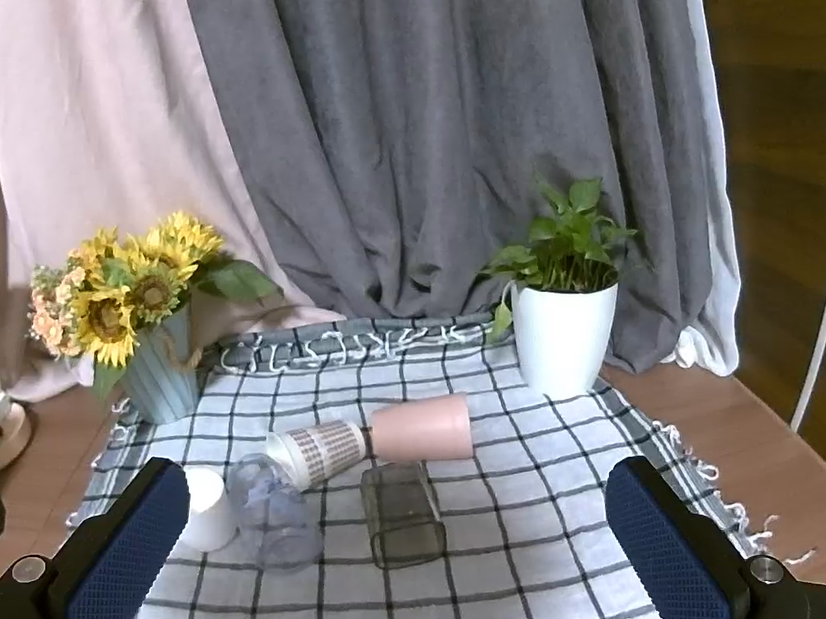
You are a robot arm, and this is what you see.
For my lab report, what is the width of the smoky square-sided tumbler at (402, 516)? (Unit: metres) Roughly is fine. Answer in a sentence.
The smoky square-sided tumbler at (402, 516) is approximately 0.07 m in width.
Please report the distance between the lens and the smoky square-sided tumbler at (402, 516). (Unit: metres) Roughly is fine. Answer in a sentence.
The smoky square-sided tumbler at (402, 516) appears at a camera distance of 0.47 m.
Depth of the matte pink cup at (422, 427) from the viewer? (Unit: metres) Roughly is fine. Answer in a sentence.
The distance between the lens and the matte pink cup at (422, 427) is 0.53 m.
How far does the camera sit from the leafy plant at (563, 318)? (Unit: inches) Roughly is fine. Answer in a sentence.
The leafy plant at (563, 318) has a depth from the camera of 23 in.
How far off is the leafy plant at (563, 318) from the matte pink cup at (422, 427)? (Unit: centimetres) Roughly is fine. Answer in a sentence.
In the real scene, the matte pink cup at (422, 427) and the leafy plant at (563, 318) are separated by 21 cm, point to point.
